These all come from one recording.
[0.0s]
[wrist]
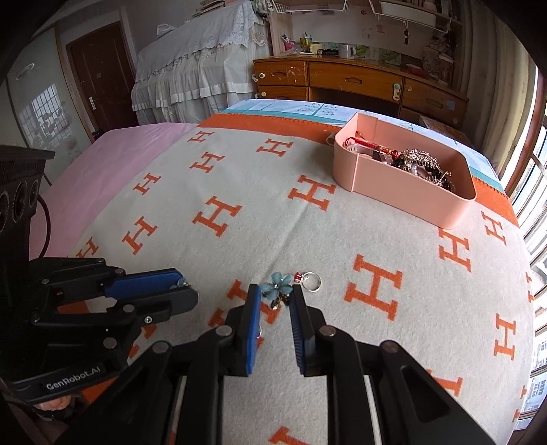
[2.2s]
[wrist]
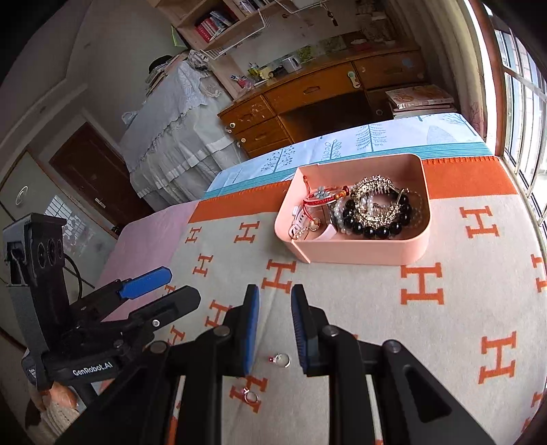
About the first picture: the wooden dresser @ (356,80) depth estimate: 30 inches
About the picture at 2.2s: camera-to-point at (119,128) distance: 79 inches
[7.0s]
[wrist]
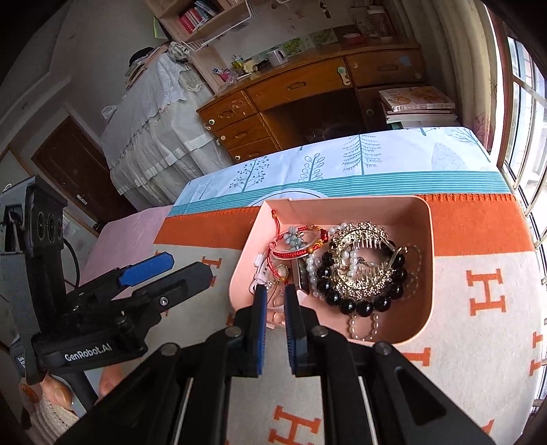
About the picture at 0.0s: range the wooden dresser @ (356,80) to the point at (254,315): 45 inches
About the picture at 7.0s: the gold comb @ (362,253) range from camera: 8 inches
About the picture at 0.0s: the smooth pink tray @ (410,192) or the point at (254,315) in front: The point at (254,315)
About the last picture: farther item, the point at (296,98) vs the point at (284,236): The point at (296,98)
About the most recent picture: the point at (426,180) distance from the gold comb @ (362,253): 5 inches
